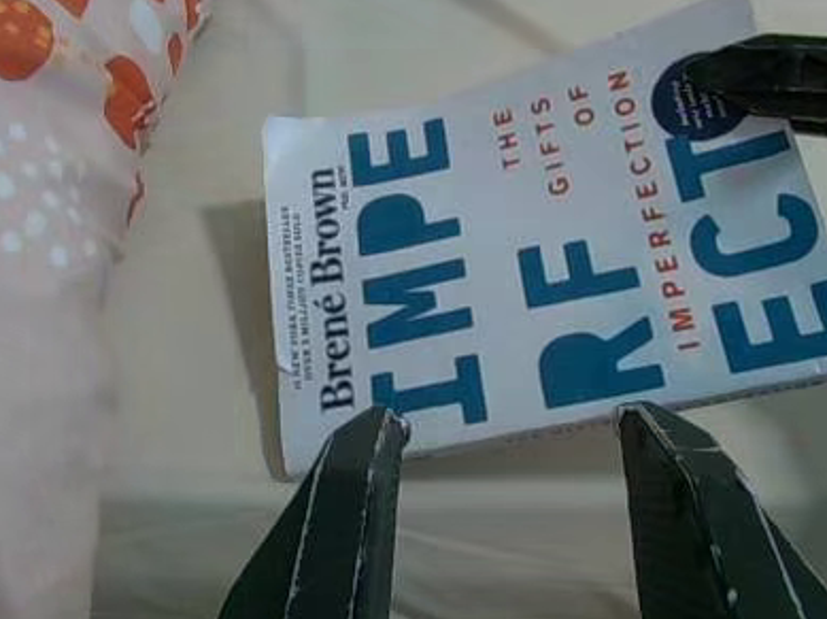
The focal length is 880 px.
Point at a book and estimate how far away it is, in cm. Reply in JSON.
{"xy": [562, 243], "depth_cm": 31.7}
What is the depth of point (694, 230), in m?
0.30
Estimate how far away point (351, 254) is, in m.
0.33
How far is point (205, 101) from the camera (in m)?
0.44
